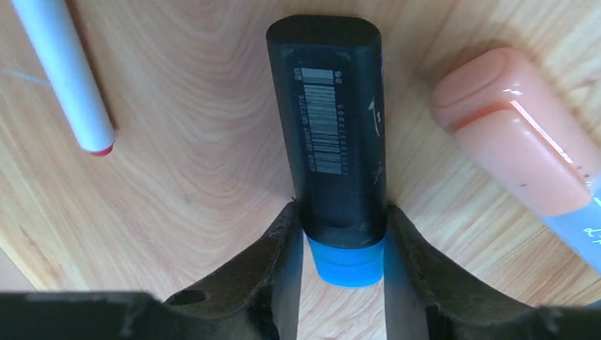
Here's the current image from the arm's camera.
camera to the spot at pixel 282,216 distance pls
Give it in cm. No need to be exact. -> Maybe 13 centimeters.
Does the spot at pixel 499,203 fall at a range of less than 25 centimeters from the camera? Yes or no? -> Yes
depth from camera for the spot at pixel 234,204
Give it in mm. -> The camera is 163 millimeters from the spot at pixel 234,204.
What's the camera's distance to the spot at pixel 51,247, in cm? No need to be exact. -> Its depth is about 23 centimeters.
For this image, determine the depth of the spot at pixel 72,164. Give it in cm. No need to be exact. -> Estimated at 16 centimeters.
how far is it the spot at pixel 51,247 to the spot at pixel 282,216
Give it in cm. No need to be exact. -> My estimate is 16 centimeters.
